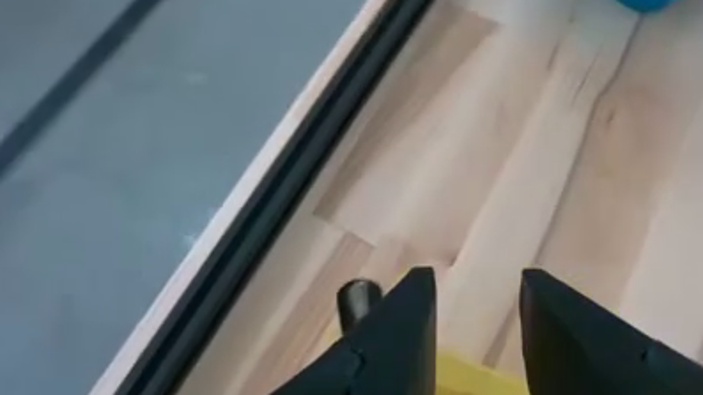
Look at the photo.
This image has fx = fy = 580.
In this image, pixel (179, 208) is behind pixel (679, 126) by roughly 101cm.
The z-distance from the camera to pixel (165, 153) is 139cm.
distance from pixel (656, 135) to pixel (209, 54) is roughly 132cm
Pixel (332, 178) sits 35cm from the camera.
